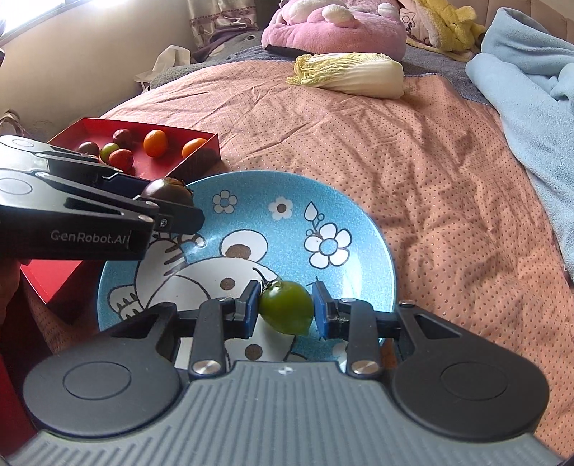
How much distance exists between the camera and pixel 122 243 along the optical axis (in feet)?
0.317

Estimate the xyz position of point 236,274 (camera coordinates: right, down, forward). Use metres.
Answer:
(-0.038, 0.037, 0.195)

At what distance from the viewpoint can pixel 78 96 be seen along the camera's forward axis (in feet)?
2.958

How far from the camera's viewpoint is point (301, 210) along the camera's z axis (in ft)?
0.748

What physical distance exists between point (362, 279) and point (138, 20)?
1.632m

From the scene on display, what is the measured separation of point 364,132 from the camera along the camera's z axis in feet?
0.989

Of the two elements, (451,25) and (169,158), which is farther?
(451,25)

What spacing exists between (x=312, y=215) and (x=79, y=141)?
0.444 meters

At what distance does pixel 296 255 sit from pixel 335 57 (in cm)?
37.0

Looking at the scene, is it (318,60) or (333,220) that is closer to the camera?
(333,220)

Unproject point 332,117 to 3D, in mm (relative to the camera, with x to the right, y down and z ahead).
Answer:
(59, -140, 324)

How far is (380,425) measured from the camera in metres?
0.037

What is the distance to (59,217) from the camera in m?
0.068

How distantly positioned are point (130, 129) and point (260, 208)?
25.6 centimetres

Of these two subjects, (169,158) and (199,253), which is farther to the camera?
(169,158)

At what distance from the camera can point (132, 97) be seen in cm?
117.8

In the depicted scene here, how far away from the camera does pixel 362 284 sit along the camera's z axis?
6.77 inches

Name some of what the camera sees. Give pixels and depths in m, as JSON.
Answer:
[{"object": "green tomato", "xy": [286, 311], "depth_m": 0.127}, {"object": "plate", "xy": [359, 222], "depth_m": 0.194}]
